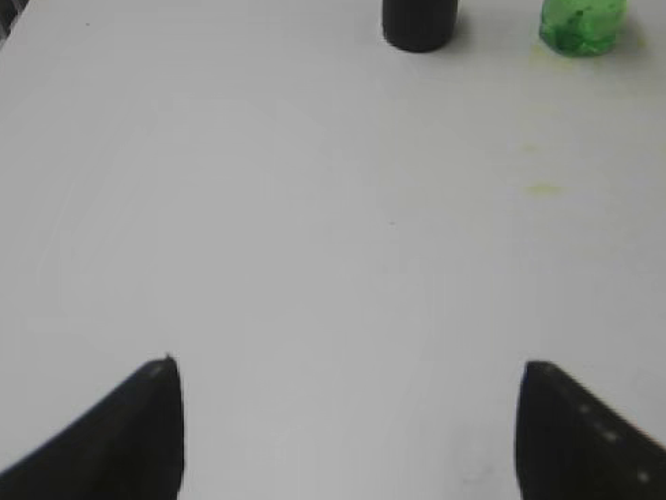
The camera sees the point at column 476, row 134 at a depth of 0.511 m.
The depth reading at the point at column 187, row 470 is 0.357 m.
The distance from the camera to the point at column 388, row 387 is 0.383 m.
